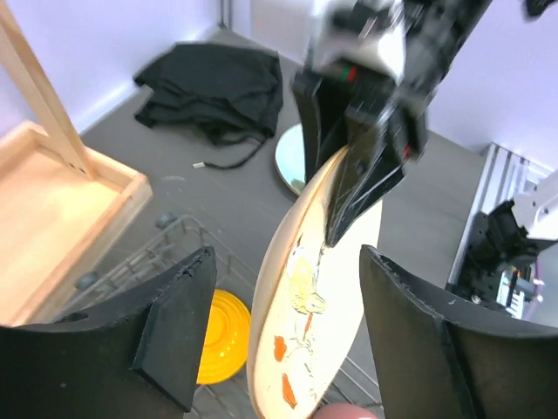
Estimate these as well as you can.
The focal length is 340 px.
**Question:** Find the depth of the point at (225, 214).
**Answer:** Around 59 cm

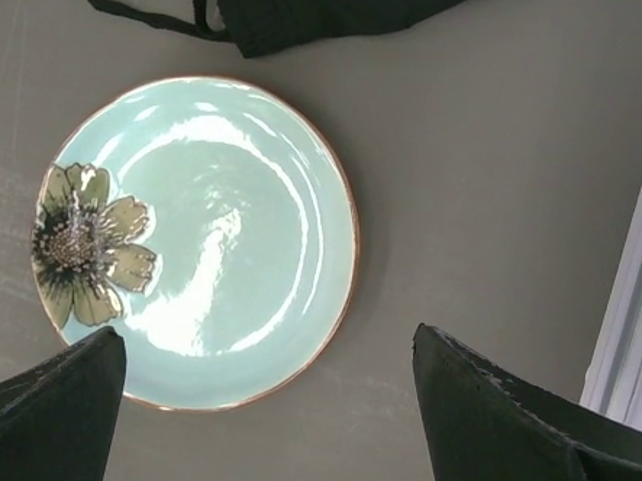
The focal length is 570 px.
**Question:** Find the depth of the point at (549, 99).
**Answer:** Around 34 cm

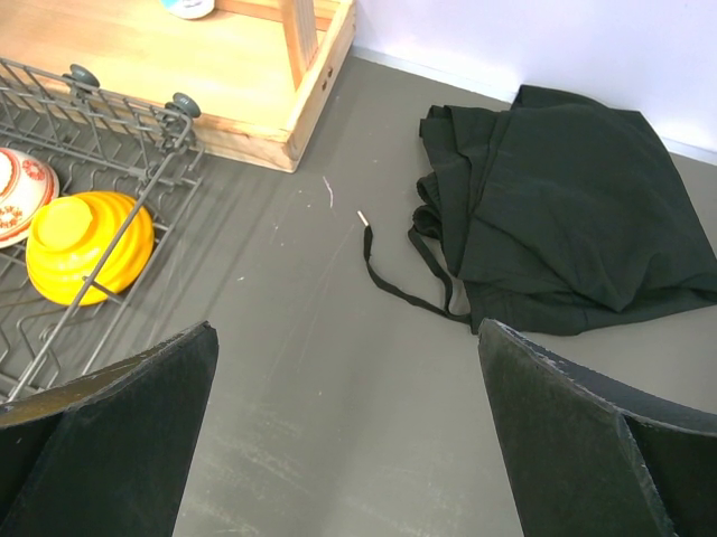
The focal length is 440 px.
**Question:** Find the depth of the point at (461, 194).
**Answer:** Around 40 cm

